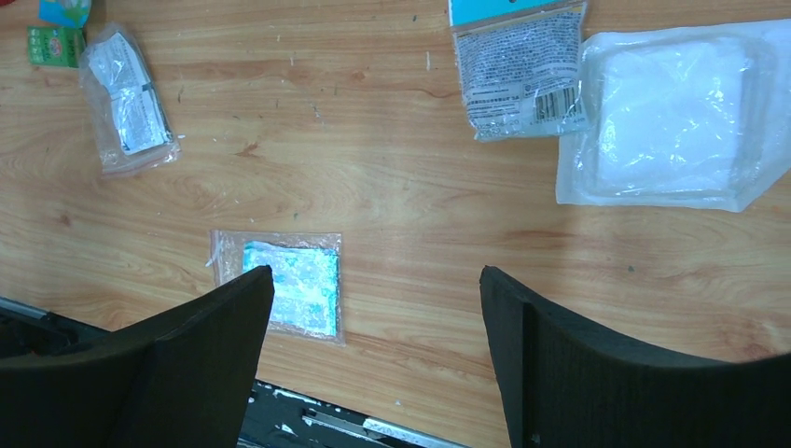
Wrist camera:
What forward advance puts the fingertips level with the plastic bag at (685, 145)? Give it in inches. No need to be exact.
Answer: Looks like 3 inches.
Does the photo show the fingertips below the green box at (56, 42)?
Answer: Yes.
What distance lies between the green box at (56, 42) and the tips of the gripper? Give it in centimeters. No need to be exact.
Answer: It measures 40 centimeters.
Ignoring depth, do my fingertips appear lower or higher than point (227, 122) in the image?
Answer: The fingertips are lower in the image.
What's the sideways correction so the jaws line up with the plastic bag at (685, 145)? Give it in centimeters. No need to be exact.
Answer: It's 15 centimeters right.
